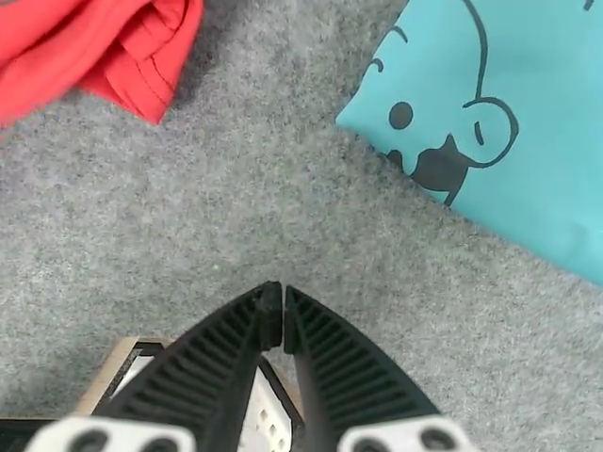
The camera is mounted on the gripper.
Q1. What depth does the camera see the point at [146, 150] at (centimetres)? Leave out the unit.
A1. 20.9

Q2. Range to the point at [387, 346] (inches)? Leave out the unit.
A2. 9.7

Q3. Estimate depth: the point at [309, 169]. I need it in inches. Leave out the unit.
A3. 8.5

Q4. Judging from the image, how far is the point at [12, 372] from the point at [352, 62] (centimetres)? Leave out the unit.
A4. 24.5

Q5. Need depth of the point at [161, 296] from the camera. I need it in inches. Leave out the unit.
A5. 9.0

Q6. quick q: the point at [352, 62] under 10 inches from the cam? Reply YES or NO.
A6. YES

